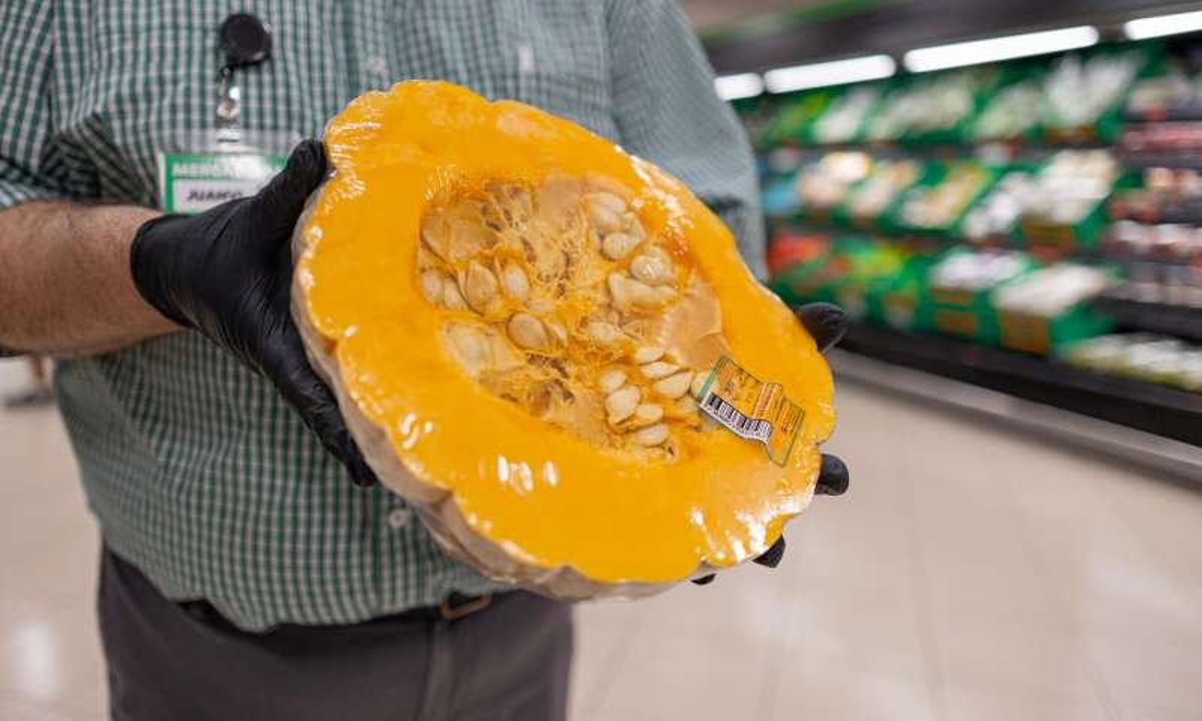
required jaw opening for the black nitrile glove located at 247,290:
11.1cm
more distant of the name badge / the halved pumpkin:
The name badge
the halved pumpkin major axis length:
32.5cm
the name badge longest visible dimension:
8.4cm
